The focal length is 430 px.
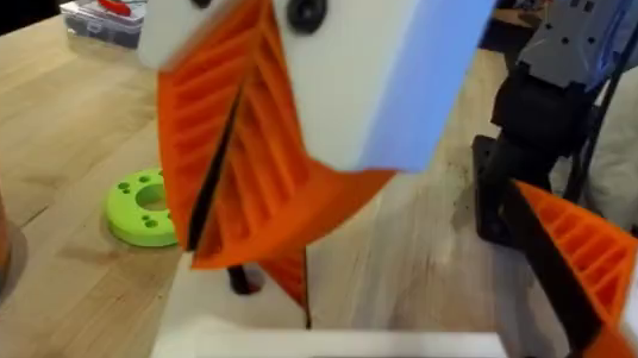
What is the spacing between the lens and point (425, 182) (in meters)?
0.49

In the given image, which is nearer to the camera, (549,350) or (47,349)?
(47,349)

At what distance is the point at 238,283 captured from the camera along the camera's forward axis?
138 mm

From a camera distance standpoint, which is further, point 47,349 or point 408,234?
point 408,234

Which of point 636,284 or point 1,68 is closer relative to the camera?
point 636,284

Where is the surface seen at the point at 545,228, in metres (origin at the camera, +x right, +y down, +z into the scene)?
(0.103, 0.023, 0.201)

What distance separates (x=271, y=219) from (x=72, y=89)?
0.53m

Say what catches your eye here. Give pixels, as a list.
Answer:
- clear parts box (104, 16)

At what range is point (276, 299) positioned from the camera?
131mm

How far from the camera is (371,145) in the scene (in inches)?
3.72

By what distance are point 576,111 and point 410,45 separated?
1.177 ft

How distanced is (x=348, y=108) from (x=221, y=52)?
5.6 centimetres

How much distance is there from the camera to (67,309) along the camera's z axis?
11.79 inches

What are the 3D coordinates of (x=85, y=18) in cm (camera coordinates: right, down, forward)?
(-35.8, -24.6, 65.1)

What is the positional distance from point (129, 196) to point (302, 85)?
0.32 metres

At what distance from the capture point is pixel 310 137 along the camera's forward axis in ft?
0.33

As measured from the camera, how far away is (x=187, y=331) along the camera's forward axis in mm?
102

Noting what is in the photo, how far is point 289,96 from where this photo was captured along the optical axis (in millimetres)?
114
